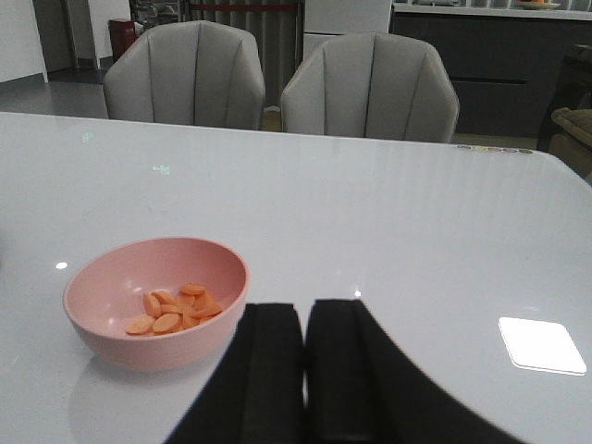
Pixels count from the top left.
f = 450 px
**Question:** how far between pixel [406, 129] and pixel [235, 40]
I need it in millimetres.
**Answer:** Roughly 550 millimetres.

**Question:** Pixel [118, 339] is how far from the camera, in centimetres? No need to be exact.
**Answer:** 29 centimetres from the camera.

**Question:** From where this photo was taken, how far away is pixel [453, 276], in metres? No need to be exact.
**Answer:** I'd estimate 0.47 metres.

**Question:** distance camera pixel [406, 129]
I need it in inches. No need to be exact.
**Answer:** That's 49 inches.

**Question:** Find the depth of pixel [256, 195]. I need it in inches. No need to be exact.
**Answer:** About 25 inches from the camera.

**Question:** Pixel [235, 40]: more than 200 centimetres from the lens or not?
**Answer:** no

